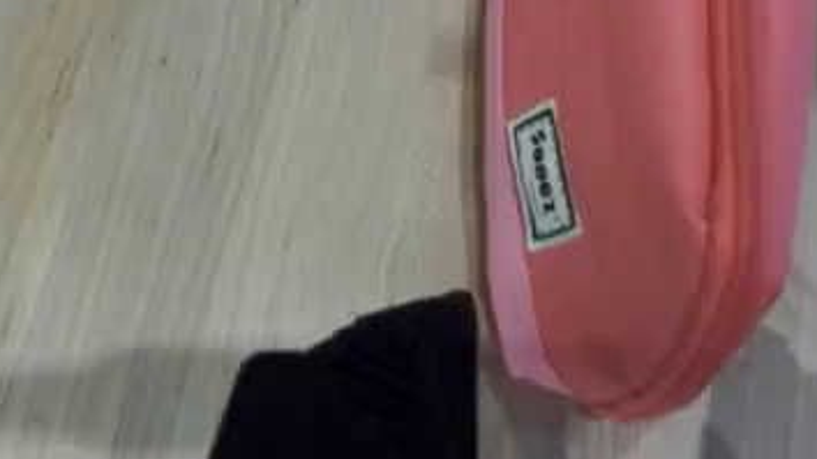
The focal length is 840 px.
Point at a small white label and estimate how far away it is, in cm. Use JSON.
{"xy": [543, 187], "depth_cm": 22.4}
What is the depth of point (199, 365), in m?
0.240
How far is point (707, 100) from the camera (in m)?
0.188
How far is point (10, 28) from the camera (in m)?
0.254
